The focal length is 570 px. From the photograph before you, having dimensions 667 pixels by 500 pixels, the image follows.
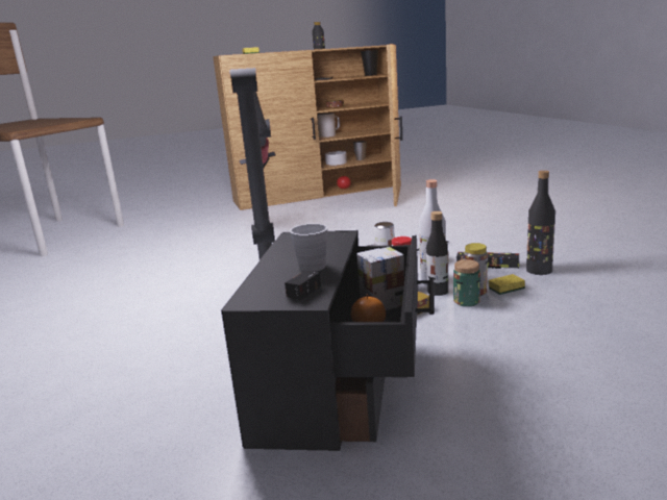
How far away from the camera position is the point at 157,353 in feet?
4.549

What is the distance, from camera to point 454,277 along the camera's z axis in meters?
1.478

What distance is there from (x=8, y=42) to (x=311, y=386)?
7.300 ft

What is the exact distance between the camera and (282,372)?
0.956 m

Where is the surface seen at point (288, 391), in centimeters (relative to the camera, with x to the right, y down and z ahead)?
(-7.6, 23.9, 96.7)

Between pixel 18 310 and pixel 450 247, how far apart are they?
1.351 meters

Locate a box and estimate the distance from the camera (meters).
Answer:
(381, 276), 1.151 meters

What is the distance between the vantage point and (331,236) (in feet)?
4.133

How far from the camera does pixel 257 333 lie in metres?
0.938

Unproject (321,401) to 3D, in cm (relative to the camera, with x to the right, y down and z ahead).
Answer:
(-2.0, 25.6, 96.4)

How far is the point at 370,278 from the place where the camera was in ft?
3.772

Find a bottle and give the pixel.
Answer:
(438, 256)

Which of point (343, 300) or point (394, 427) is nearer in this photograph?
point (394, 427)

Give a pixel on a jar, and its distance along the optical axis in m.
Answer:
(467,283), 1.458 m

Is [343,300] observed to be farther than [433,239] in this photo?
No

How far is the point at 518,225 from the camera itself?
6.890 ft

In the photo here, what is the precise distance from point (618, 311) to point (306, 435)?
34.28 inches

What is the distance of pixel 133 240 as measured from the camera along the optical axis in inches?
90.52

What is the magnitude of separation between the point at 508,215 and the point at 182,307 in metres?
1.307

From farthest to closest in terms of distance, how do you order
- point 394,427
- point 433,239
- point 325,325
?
1. point 433,239
2. point 394,427
3. point 325,325
